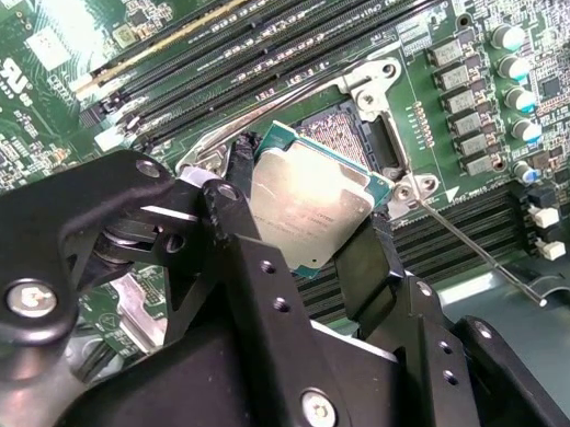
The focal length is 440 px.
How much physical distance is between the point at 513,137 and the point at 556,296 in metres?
0.078

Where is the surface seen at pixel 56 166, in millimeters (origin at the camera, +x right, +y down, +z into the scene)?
(-100, -20, 187)

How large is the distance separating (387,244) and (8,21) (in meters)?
0.160

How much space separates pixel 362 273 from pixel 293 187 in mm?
35

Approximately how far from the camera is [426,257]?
0.718ft

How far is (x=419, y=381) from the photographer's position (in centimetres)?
8.2

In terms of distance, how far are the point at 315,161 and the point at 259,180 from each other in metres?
0.019

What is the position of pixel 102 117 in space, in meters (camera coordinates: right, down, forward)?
(-0.069, -0.036, 0.163)

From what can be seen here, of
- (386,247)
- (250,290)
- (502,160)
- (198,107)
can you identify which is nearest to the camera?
(250,290)

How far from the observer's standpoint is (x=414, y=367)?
87mm

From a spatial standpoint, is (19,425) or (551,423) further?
(551,423)

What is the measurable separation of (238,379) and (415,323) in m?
0.049

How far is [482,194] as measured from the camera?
20.4cm

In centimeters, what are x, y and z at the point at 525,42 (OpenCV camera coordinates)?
(9.4, -6.7, 17.2)

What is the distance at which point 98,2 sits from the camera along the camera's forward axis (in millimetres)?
158

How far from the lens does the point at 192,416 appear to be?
0.059 meters

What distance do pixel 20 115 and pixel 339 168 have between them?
134mm

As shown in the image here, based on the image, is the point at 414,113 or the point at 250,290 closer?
the point at 250,290

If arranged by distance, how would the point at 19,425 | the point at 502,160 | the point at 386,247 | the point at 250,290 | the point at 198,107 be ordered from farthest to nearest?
the point at 502,160 → the point at 198,107 → the point at 386,247 → the point at 250,290 → the point at 19,425

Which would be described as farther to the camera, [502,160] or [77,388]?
[502,160]

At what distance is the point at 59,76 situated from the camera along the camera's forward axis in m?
0.170

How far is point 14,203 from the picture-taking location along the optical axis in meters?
0.075

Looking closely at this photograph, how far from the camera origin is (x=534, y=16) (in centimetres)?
16.8
